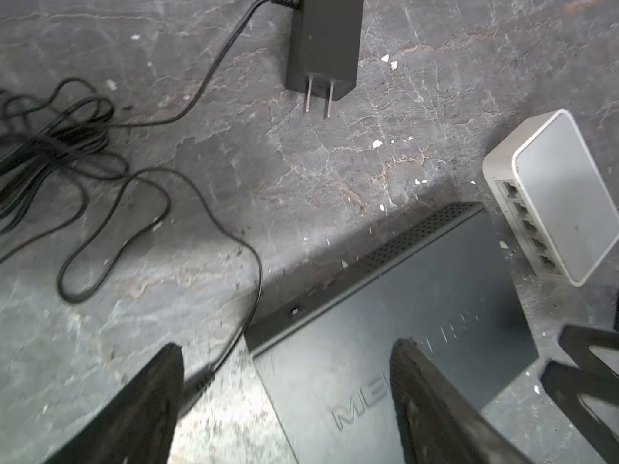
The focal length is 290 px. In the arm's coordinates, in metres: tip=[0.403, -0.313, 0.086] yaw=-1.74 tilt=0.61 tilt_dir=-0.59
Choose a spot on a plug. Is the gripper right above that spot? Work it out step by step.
Plug: pixel (198, 382)
Going straight down, the gripper lands at: (249, 303)
Gap right in the image ≈ -0.026 m
Gap up in the image ≈ -0.036 m
Image right, in the arm's axes = (cos(yaw), sin(yaw)) = (cos(-1.74), sin(-1.74)) = (-0.168, -0.986)
Image up, in the arm's axes = (-sin(yaw), cos(yaw)) = (0.986, -0.168)
Move = gap right · image right + gap up · image up = -0.026 · (-0.168, -0.986) + (-0.036) · (0.986, -0.168) = (-0.031, 0.032) m
Target = tip + move = (0.403, -0.313) + (-0.031, 0.032) = (0.372, -0.281) m
Length of the move = √((-0.031)² + 0.032²) = 0.045 m
Lined up (within 0.02 m)? 0.045 ≥ 0.02, so no
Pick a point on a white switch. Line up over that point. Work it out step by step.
White switch: pixel (567, 199)
Going straight down, the gripper lands at: (249, 303)
Gap right in the image ≈ 0.219 m
Gap up in the image ≈ 0.055 m
Image right, in the arm's axes = (cos(yaw), sin(yaw)) = (cos(-1.74), sin(-1.74)) = (-0.168, -0.986)
Image up, in the arm's axes = (-sin(yaw), cos(yaw)) = (0.986, -0.168)
Move = gap right · image right + gap up · image up = 0.219 · (-0.168, -0.986) + 0.055 · (0.986, -0.168) = (0.017, -0.225) m
Target = tip + move = (0.403, -0.313) + (0.017, -0.225) = (0.420, -0.538) m
Length of the move = √(0.017² + (-0.225)²) = 0.226 m
Already lined up (within 0.02 m)? 0.226 ≥ 0.02, so no
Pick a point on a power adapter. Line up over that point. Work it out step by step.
Power adapter: pixel (322, 37)
Going straight down, the gripper lands at: (249, 303)
Gap right in the image ≈ 0.033 m
Gap up in the image ≈ 0.131 m
Image right, in the arm's axes = (cos(yaw), sin(yaw)) = (cos(-1.74), sin(-1.74)) = (-0.168, -0.986)
Image up, in the arm's axes = (-sin(yaw), cos(yaw)) = (0.986, -0.168)
Move = gap right · image right + gap up · image up = 0.033 · (-0.168, -0.986) + 0.131 · (0.986, -0.168) = (0.124, -0.055) m
Target = tip + move = (0.403, -0.313) + (0.124, -0.055) = (0.527, -0.368) m
Length of the move = √(0.124² + (-0.055)²) = 0.136 m
Already lined up (within 0.02 m)? 0.136 ≥ 0.02, so no
